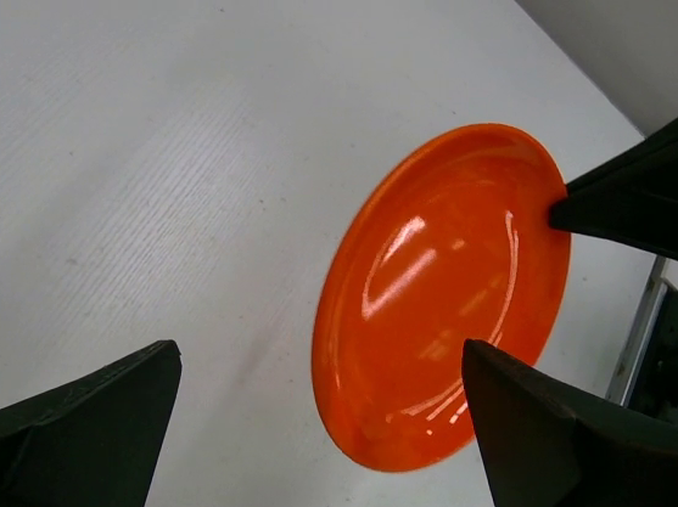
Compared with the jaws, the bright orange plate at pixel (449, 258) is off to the right.
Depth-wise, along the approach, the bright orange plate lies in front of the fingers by 5.4 cm.
